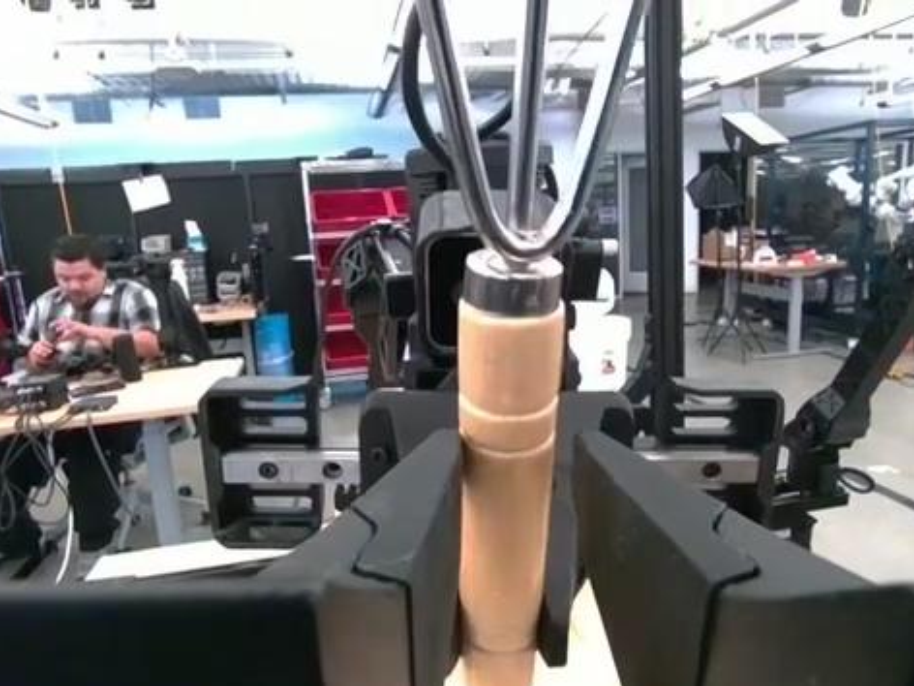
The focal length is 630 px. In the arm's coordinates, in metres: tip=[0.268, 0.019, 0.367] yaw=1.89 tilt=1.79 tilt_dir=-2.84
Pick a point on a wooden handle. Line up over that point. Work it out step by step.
Wooden handle: at (514, 436)
Spot straight below the gripper: (522, 468)
Error right in the picture ≈ -0.001 m
Error up in the picture ≈ -0.006 m, ignoring height (the point only appears above the landing spot because of the viewpoint)
Picture right, in the arm's axes = (cos(yaw), sin(yaw)) = (cos(1.89), sin(1.89)) = (-0.314, 0.949)
Picture up, in the arm's axes = (-sin(yaw), cos(yaw)) = (-0.949, -0.314)
Move = error right * picture right + error up * picture up = -0.001 * (-0.314, 0.949) + (-0.006) * (-0.949, -0.314) = (0.006, 0.001) m
Goal = tip + move = (0.268, 0.019) + (0.006, 0.001) = (0.274, 0.020) m
Length of the move = sqrt(0.006^2 + 0.001^2) = 0.006 m
Already lined up (within 0.02 m)? 0.006 < 0.02, so yes
